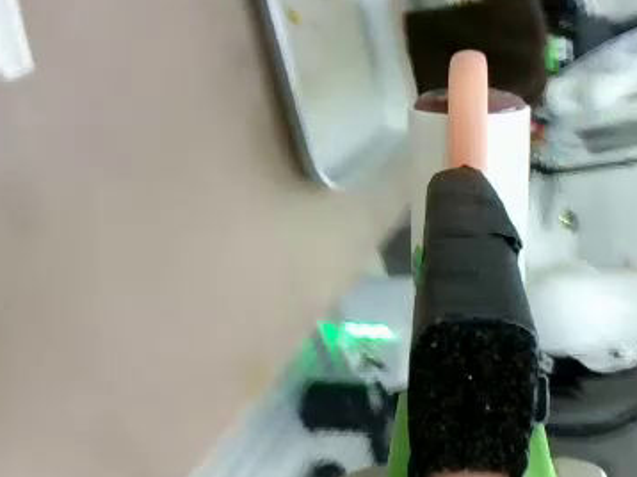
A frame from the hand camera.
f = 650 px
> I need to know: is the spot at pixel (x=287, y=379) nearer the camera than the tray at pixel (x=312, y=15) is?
No.
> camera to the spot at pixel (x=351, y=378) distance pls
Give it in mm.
Approx. 947 millimeters.
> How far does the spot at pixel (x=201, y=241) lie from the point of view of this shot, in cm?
Approx. 53.6 centimeters.
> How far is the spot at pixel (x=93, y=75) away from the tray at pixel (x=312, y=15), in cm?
Approx. 35.6 centimeters.
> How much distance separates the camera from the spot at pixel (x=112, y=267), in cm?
Approx. 44.8 centimeters.
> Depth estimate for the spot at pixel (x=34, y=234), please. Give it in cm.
Approx. 38.9 centimeters.
